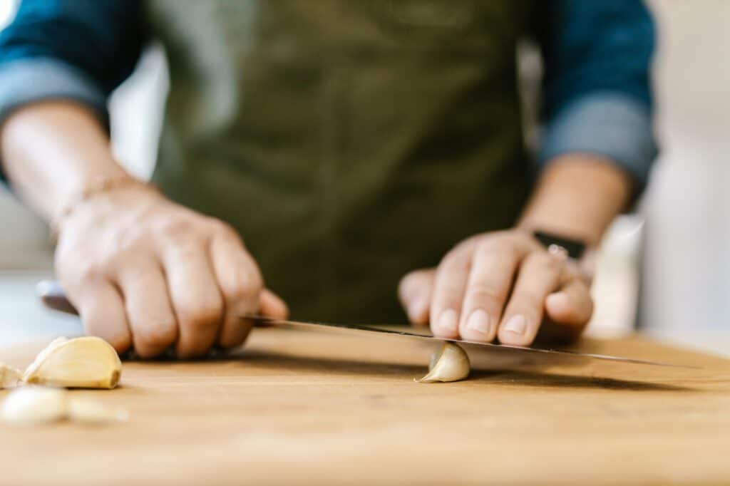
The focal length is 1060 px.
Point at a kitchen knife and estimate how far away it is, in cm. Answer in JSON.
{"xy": [66, 306], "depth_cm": 55.2}
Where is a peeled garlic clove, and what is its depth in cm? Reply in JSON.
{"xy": [76, 364], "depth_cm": 42.7}
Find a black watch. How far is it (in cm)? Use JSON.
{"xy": [563, 243], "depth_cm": 62.7}
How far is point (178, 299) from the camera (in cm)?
50.1
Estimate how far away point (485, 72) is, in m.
0.782
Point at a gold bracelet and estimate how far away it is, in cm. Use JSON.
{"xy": [90, 193], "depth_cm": 58.5}
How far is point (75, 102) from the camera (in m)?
0.680
